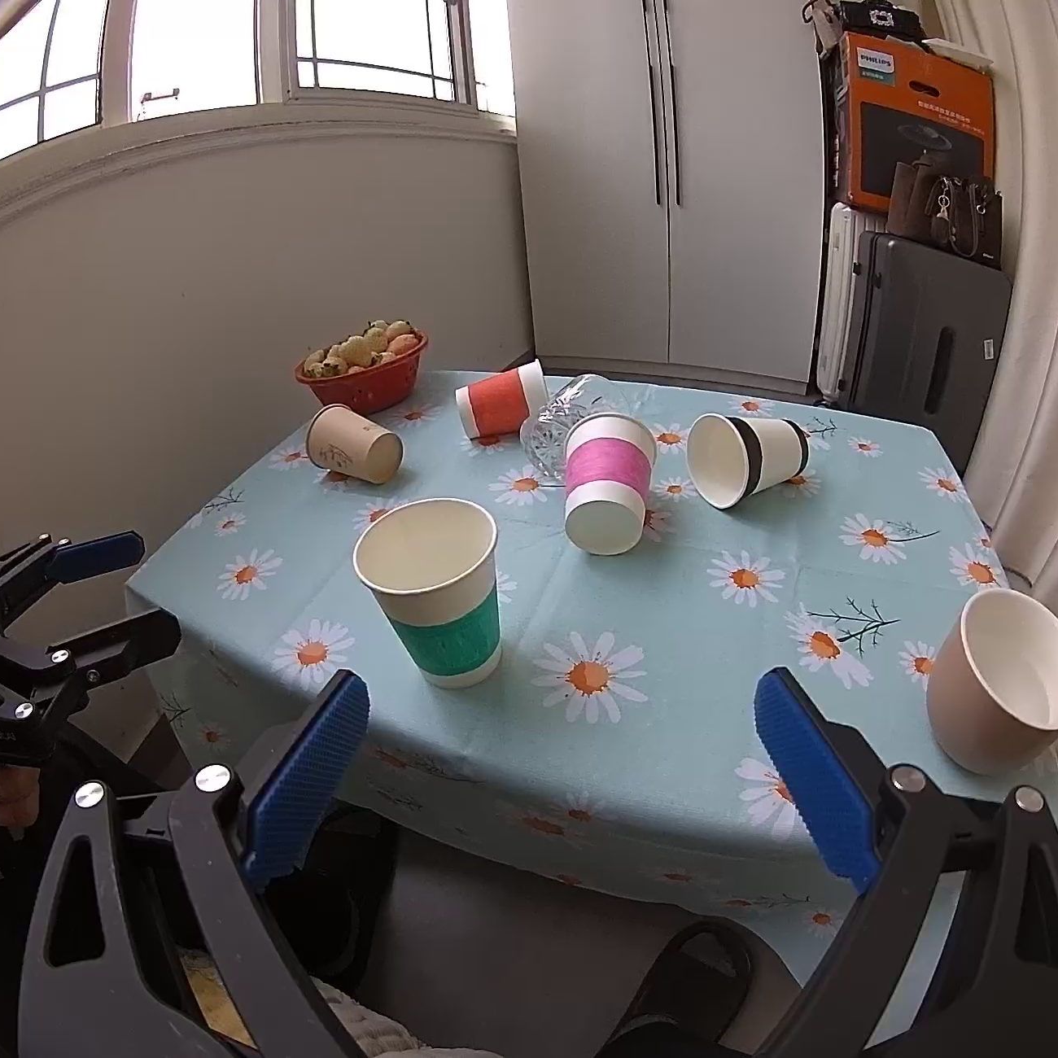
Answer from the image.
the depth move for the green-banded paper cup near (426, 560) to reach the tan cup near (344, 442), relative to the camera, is farther
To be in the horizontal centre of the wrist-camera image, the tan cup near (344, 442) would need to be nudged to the right.
